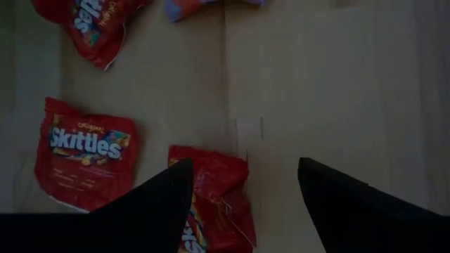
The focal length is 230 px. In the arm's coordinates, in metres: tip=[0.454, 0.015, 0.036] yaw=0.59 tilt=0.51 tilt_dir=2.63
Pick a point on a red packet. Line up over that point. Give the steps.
Red packet: at (214, 204)
Going straight down, the gripper lands at: (258, 162)
Offset right in the picture ≈ -0.021 m
Offset up in the picture ≈ -0.023 m
Picture right, in the arm's axes = (cos(yaw), sin(yaw)) = (cos(0.59), sin(0.59)) = (0.831, 0.556)
Picture up, in the arm's axes = (-sin(yaw), cos(yaw)) = (-0.556, 0.831)
Move = offset right · picture right + offset up · picture up = -0.021 · (0.831, 0.556) + (-0.023) · (-0.556, 0.831) = (-0.005, -0.031) m
Target = tip + move = (0.454, 0.015) + (-0.005, -0.031) = (0.449, -0.016) m
Length of the move = √((-0.005)² + (-0.031)²) = 0.031 m
Lined up before the move (within 0.02 m)? 0.031 ≥ 0.02, so no
